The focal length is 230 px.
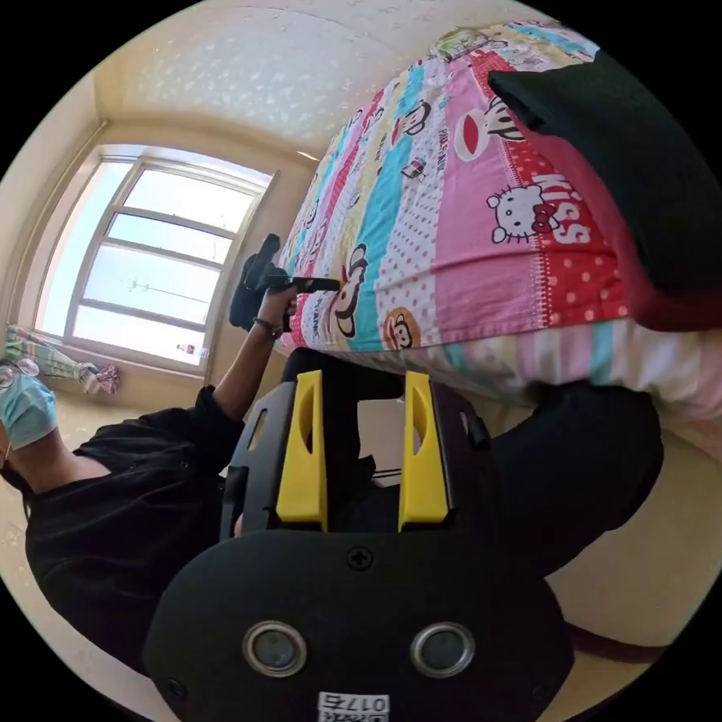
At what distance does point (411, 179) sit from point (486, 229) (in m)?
0.286

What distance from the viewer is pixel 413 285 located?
11.70 inches

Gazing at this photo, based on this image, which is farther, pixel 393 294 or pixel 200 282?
pixel 200 282

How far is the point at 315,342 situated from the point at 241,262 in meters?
1.426

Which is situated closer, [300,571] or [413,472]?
[300,571]

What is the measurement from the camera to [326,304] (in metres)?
0.530

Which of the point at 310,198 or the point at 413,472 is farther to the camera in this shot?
the point at 310,198

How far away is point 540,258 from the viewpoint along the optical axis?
164 millimetres

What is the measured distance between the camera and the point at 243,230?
1.559 metres

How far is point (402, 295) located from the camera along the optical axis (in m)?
0.316

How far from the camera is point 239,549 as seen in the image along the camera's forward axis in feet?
0.130

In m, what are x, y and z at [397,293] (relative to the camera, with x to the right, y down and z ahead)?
(0.053, -0.099, 0.325)

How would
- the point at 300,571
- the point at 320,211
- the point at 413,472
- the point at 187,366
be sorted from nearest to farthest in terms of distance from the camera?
the point at 300,571
the point at 413,472
the point at 320,211
the point at 187,366

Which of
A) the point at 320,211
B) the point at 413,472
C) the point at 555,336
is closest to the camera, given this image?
the point at 413,472

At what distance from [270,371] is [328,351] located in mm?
1308

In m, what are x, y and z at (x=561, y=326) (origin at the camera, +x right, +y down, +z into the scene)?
(0.176, -0.034, 0.155)

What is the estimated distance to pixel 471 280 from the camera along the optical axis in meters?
0.225

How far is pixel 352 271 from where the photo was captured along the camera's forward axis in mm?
459

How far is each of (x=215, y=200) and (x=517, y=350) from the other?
2420 millimetres

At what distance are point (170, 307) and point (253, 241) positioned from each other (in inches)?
33.71

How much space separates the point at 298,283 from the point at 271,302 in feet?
0.229

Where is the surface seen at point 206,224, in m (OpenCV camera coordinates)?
(-1.302, -1.192, 1.507)

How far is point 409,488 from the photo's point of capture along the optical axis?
2.44 inches
